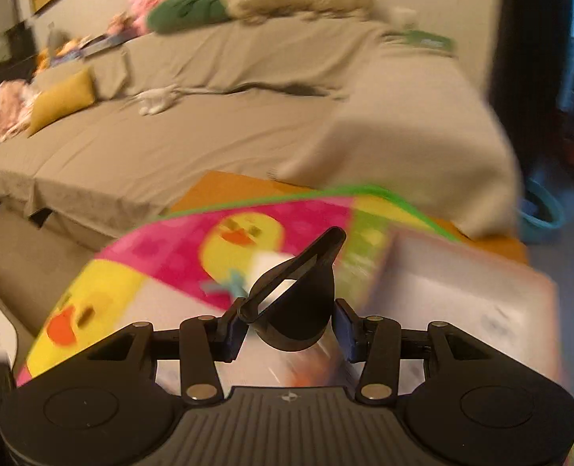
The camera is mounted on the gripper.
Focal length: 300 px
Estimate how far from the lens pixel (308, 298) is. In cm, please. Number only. 11.8
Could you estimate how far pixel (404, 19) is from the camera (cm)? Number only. 79.6
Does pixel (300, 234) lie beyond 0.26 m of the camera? yep
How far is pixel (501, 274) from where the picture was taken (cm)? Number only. 24.0
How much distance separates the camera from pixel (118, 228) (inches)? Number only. 27.9
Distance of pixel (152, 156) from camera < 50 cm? nope
